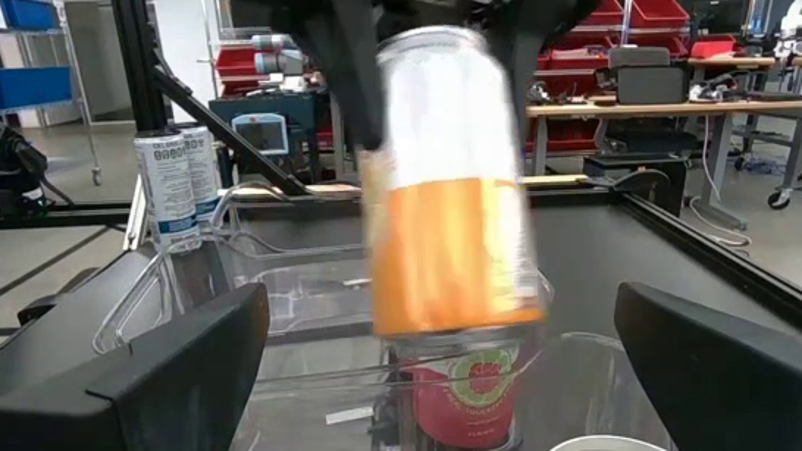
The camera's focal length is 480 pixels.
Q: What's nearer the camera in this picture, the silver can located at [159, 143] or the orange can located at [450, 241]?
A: orange can
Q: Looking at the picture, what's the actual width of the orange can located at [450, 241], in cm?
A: 5.8
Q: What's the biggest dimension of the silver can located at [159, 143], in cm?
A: 13.4
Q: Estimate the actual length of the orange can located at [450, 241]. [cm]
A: 11.4
